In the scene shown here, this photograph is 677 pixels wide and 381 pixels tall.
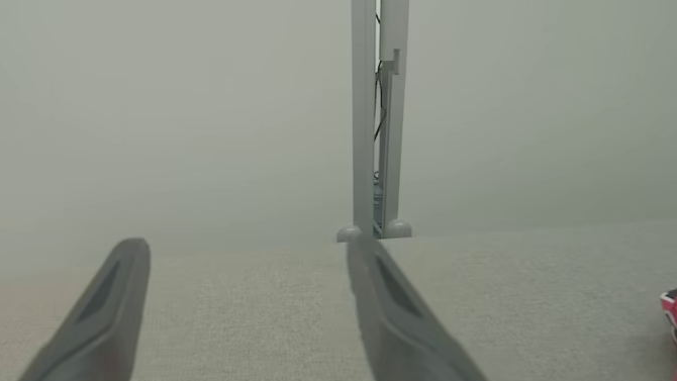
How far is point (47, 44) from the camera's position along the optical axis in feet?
2.059

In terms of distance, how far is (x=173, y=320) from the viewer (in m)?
0.369

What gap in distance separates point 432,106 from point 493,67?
9.3 cm

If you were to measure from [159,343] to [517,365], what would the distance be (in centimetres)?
24.0

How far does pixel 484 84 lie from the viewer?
0.734 m

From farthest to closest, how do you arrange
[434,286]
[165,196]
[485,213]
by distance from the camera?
[485,213] > [165,196] > [434,286]

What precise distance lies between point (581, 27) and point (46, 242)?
84.3 cm

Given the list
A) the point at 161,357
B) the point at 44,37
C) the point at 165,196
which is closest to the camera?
the point at 161,357

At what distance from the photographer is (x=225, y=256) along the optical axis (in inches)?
18.66

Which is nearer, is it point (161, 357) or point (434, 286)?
point (161, 357)

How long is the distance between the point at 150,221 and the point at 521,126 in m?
0.572

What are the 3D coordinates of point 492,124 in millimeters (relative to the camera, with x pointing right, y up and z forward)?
(217, 92, 759)

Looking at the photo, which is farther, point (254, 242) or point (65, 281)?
point (254, 242)

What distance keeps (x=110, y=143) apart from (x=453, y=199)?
20.65 inches

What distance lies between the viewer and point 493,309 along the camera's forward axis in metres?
0.377

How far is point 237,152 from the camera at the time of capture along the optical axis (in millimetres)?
721

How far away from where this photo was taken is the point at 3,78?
63.6cm

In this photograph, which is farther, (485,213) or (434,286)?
(485,213)

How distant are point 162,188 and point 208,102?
153 millimetres

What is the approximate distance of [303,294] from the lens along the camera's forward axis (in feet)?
1.312

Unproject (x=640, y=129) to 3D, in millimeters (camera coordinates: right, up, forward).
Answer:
(430, 86, 786)

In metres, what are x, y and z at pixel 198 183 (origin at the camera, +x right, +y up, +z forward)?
(-0.211, 0.010, 0.732)

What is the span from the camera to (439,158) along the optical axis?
0.771m
